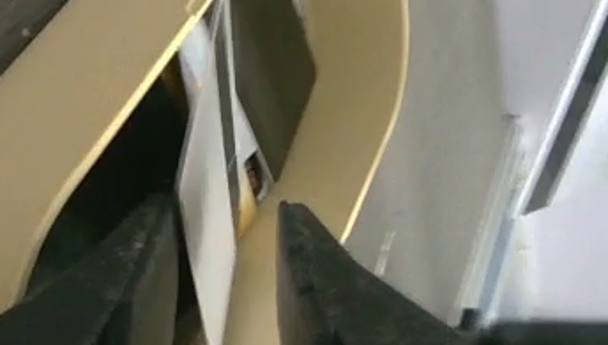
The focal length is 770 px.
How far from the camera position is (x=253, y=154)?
0.748ft

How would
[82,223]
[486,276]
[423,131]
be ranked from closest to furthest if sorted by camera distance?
[82,223], [423,131], [486,276]

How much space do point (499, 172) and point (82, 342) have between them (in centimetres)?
61.6

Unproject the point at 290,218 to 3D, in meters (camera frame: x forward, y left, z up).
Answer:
(0.125, 0.002, -0.007)

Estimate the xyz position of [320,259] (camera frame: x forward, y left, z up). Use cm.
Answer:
(10.6, -0.2, -1.2)

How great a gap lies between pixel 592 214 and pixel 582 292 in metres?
0.114

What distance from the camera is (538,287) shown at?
85.3 cm

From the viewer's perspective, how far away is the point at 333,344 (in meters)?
0.076

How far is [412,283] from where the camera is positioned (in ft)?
1.500

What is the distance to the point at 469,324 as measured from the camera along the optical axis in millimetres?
589

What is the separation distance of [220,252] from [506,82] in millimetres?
534

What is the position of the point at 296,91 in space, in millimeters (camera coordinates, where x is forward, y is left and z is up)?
(255, 3, 27)

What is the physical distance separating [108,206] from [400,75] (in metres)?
0.121

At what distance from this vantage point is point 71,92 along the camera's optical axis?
0.443 ft

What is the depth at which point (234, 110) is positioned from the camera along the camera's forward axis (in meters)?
0.212

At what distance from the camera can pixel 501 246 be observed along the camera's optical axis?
680 mm

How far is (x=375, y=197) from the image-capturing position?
0.383m

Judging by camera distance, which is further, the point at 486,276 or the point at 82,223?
the point at 486,276

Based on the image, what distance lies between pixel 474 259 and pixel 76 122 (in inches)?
20.11

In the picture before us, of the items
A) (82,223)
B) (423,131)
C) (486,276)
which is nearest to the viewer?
(82,223)

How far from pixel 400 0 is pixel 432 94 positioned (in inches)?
8.18

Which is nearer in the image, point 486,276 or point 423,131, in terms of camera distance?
point 423,131
